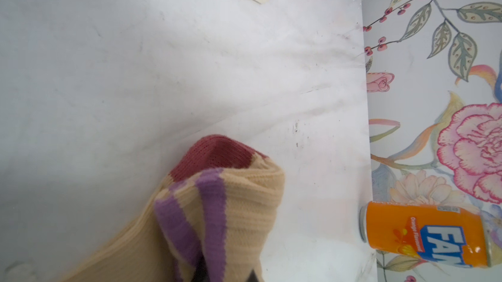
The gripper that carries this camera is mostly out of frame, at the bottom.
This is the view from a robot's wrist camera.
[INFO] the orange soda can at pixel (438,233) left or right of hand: right
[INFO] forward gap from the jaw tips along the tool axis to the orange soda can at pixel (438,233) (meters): 0.11
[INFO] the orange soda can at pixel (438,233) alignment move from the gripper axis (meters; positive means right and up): (0.25, -0.10)
